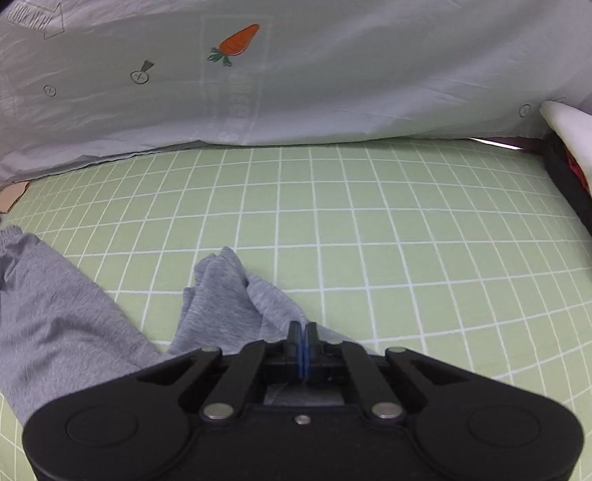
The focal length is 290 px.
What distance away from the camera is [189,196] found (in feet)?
1.01

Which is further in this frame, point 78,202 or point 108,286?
point 78,202

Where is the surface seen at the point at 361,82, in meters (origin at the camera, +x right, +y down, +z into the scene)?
(0.077, -0.191, 0.302)

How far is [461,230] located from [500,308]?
9.2cm

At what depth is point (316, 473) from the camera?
37 millimetres

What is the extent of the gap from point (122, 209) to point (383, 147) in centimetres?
34.4

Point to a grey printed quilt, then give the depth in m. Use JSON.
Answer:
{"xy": [299, 66], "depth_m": 0.293}

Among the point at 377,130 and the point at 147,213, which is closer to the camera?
the point at 147,213

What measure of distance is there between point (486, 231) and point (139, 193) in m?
0.41

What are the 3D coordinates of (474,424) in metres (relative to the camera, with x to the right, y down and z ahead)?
(0.037, 0.037, 0.042)

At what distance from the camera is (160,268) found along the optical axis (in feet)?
0.80

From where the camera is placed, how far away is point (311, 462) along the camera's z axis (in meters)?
0.04

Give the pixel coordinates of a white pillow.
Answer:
(580, 144)

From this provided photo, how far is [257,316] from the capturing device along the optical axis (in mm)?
183

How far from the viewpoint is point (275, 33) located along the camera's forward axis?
257mm

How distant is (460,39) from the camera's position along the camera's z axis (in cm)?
23.0

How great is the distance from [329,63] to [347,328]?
0.927 feet

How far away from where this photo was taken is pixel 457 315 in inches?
7.98

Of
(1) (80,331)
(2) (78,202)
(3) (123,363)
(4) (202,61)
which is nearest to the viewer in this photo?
(3) (123,363)
